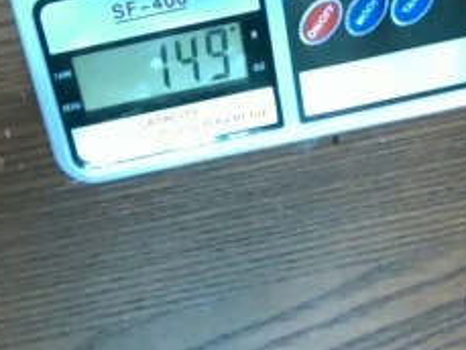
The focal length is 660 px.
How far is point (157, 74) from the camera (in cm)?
20.6
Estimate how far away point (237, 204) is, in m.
0.235
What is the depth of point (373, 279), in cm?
24.3
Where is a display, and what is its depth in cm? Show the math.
Position in the image: (192, 60)
Endpoints: (78, 83), (243, 50)
Span in pixels = sqrt((243 - 78)**2 + (83 - 50)**2) = 168 px
True span ~ 5.2 cm
Depth = focal length * true span / span in pixels = 660 * 5.2 / 168 = 20.4 cm
